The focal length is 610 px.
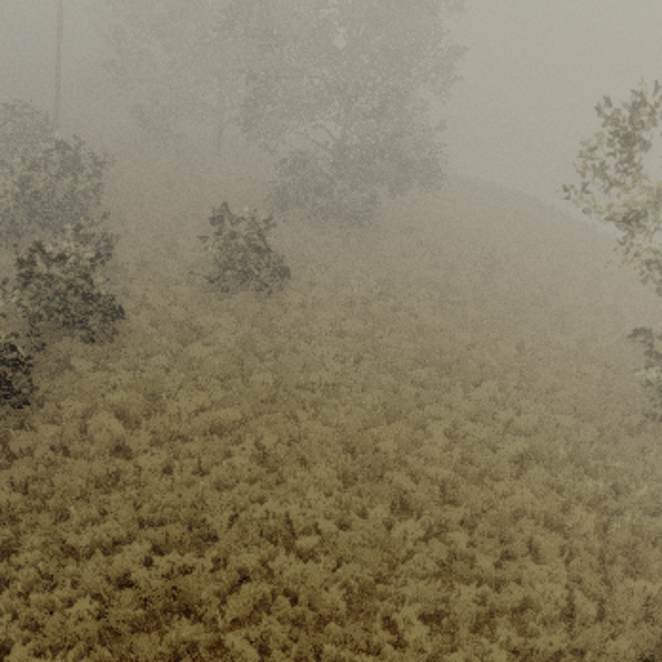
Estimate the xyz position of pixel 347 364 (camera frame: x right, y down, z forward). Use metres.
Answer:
(0.53, 1.00, 16.97)

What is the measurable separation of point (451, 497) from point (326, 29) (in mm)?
24642

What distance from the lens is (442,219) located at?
111ft

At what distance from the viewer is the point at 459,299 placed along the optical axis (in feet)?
72.9

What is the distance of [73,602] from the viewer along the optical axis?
9.27 metres

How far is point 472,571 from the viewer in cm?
1006

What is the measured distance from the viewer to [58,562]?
31.5 ft

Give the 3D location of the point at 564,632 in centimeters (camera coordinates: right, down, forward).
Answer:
(383, 497, 909)

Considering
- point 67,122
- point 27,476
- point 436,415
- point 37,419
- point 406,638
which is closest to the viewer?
point 406,638

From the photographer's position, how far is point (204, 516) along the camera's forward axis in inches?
424

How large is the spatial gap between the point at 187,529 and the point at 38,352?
8.22m

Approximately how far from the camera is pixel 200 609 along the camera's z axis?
9.12 metres

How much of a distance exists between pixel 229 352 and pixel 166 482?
556 centimetres

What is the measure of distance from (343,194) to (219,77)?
13.3 metres

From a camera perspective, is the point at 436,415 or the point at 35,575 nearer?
the point at 35,575

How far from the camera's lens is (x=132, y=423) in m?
13.9

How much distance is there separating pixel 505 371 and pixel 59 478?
12214 millimetres

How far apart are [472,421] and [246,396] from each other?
5.79 m

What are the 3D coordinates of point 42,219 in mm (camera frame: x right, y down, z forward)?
(-9524, -3546, 22647)

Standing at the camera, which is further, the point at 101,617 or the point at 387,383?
the point at 387,383

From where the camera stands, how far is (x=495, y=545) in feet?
35.8

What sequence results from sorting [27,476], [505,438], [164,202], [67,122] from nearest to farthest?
[27,476] → [505,438] → [164,202] → [67,122]

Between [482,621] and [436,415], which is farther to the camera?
[436,415]
